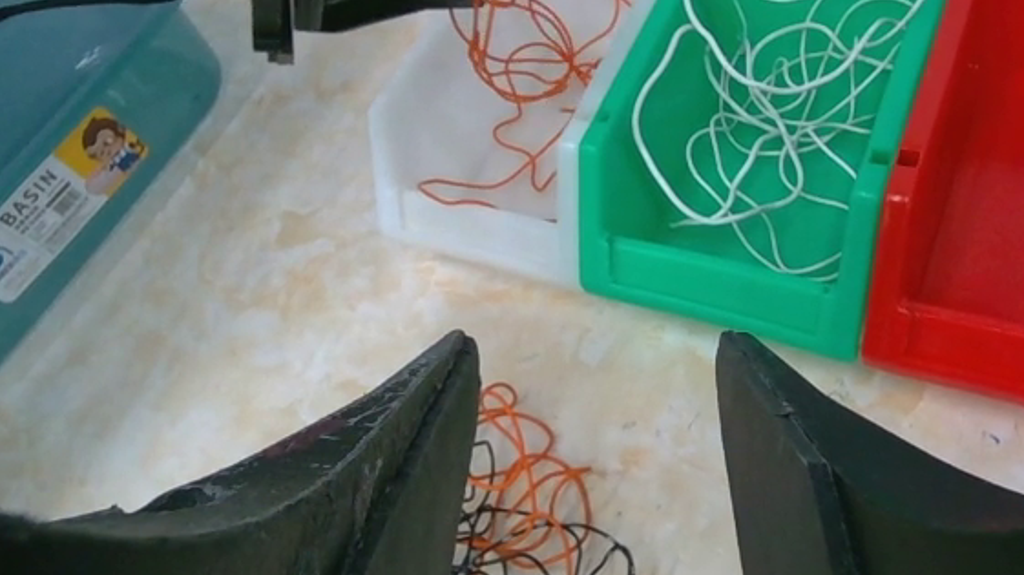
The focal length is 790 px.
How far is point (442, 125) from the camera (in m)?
0.41
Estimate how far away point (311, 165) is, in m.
0.50
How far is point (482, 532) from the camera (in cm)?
33.0
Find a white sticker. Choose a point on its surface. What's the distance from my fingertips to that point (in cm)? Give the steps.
Where the fingertips would meet: pixel (600, 344), depth ≈ 14.9 cm
White sticker: pixel (20, 240), depth ≈ 46.6 cm
Forward = object depth - fingertip depth = 46.6 - 14.9 = 31.7 cm
Right of the fingertips ≈ -35.4 cm
Down from the fingertips ≈ -1.8 cm
Straight-line distance = sqrt(forward^2 + right^2 + down^2) = sqrt(31.7^2 + (-35.4)^2 + (-1.8)^2) = 47.6 cm
